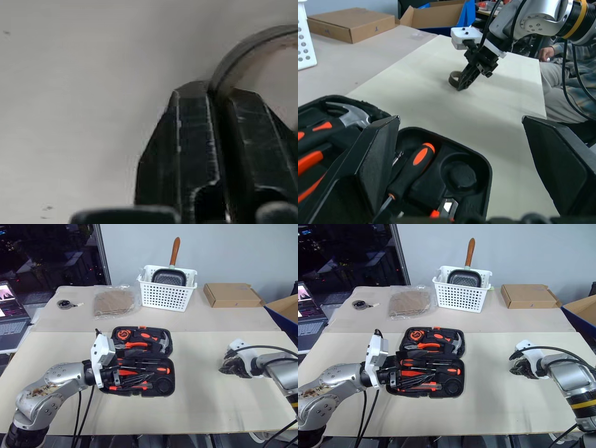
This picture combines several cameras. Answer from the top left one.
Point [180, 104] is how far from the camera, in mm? 106mm from the camera.
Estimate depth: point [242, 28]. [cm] The depth is 10.6cm.
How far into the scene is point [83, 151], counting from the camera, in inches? About 4.6in.
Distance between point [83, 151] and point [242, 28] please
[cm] 5.6cm or so.
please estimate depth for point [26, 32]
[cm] 10.9cm.
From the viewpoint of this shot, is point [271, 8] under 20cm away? Yes
